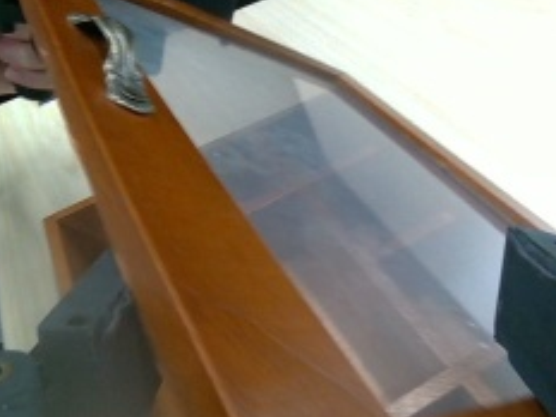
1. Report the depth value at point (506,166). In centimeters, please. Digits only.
33.1
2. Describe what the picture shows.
A close-up, tilted view of an orange-brown wooden frame with a clear panel and an ornate metal handle, with dark gripper parts at the edges and a pale surface behind.
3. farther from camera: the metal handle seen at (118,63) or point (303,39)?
point (303,39)
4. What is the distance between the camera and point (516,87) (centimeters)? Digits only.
39.0
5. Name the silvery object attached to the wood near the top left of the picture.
An ornate metal handle.
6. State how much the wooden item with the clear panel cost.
Can't tell from the photo.
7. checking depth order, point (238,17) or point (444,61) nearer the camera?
point (444,61)
